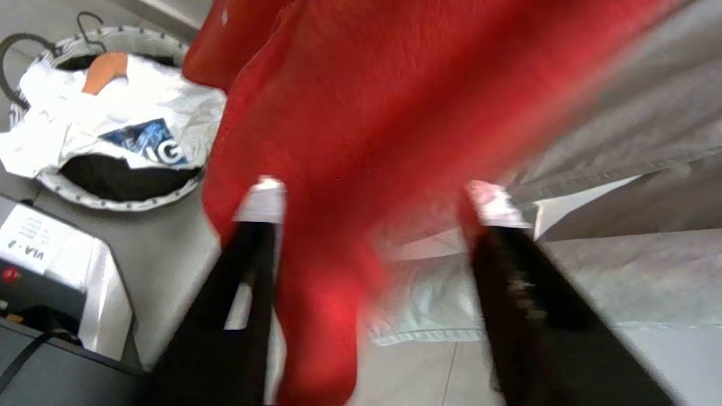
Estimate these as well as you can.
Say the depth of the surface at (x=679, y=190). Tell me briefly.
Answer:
The z-distance from the camera to the surface at (x=679, y=190) is 395mm.
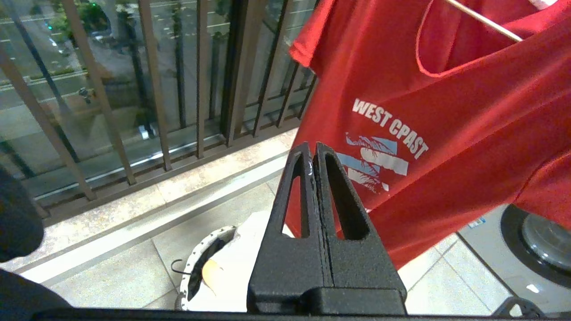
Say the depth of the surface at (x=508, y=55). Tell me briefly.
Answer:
The z-distance from the camera to the surface at (x=508, y=55) is 316mm.
